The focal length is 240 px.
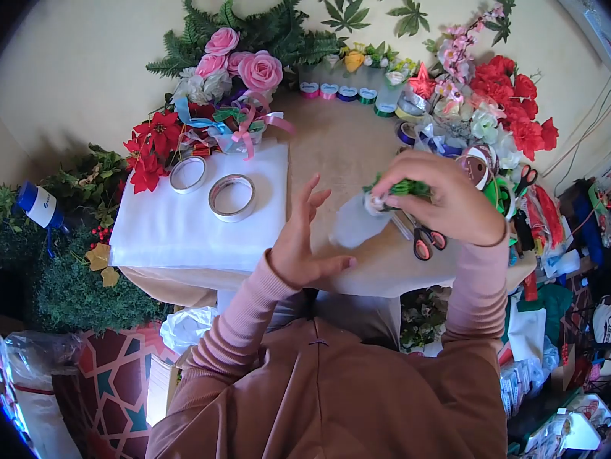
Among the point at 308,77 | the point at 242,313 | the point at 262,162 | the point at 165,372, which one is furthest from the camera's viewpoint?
the point at 165,372

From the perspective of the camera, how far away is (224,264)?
0.365 meters

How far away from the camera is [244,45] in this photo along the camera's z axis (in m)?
0.386

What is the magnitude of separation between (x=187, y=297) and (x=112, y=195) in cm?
53.3

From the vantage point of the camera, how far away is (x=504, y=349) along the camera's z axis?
786 millimetres

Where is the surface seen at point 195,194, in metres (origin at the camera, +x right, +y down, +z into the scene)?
(-0.209, -0.066, 0.410)

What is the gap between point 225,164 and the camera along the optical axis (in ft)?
1.440

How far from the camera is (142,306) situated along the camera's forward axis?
68.1 cm

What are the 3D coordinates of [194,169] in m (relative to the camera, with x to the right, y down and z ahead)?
(-0.224, -0.120, 0.423)

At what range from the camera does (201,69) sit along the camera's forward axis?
0.393 metres

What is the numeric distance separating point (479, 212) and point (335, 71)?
487mm

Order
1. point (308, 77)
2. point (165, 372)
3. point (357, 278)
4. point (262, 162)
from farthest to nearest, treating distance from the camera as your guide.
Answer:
point (165, 372), point (308, 77), point (262, 162), point (357, 278)

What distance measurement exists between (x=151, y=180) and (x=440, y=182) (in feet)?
1.638

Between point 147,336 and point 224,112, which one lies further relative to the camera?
point 147,336

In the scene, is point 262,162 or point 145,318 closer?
point 262,162

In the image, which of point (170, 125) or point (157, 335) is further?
point (157, 335)

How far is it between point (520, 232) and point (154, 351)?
53.51 inches

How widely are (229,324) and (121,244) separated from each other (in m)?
0.292

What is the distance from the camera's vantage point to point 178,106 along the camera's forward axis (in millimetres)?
365

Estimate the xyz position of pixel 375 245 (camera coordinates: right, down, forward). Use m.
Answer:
(0.120, 0.028, 0.395)

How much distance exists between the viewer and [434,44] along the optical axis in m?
0.380

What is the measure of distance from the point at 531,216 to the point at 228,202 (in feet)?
3.484

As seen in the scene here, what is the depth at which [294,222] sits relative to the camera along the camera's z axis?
0.894 feet
